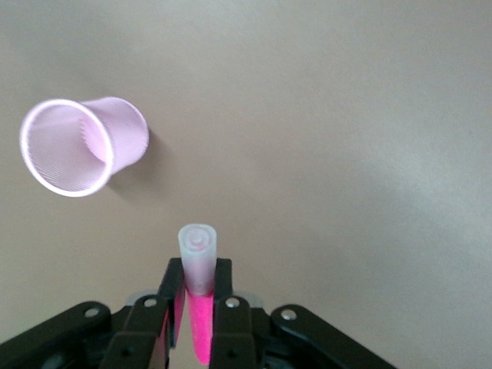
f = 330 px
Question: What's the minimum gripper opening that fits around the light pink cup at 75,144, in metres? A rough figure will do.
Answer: 0.09 m

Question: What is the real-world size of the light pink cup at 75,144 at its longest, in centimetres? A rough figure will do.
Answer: 13 cm

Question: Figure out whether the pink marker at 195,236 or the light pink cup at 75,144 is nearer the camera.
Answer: the pink marker

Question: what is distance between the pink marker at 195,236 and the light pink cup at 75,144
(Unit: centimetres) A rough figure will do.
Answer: 28 cm

